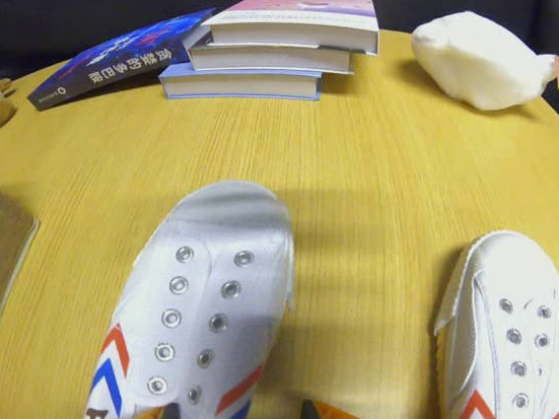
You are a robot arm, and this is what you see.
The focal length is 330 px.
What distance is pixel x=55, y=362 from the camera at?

0.160 m

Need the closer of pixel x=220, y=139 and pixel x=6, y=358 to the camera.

pixel x=6, y=358

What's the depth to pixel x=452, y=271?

0.196 m

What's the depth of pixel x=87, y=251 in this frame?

0.218 m

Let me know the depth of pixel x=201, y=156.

0.275 m

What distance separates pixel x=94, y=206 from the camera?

0.247 m

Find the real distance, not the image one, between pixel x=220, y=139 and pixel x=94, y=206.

0.126 m

